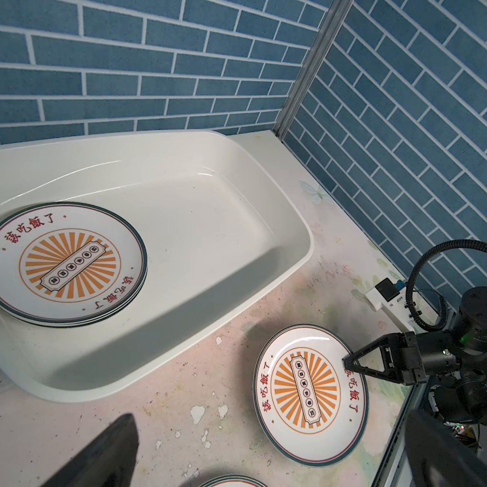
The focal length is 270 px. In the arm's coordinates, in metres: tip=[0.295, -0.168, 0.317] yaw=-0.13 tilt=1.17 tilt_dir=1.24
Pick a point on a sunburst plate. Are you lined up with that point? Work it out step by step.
Sunburst plate: at (62, 263)
Spot straight below the gripper: (152, 476)
Offset right in the image ~ -0.167 m
Offset up in the image ~ 0.209 m
Image right, in the arm's axes = (cos(yaw), sin(yaw)) = (cos(-0.13), sin(-0.13)) = (0.992, -0.130)
Image up, in the arm's axes = (-sin(yaw), cos(yaw)) = (0.130, 0.992)
Move = offset right * image right + offset up * image up = -0.167 * (0.992, -0.130) + 0.209 * (0.130, 0.992) = (-0.138, 0.229) m
New position = tip + move = (0.295, -0.168) + (-0.138, 0.229) = (0.157, 0.061) m
Distance to move = sqrt((-0.138)**2 + 0.229**2) = 0.267 m
Lined up (within 0.02 m)? 0.267 >= 0.02, so no
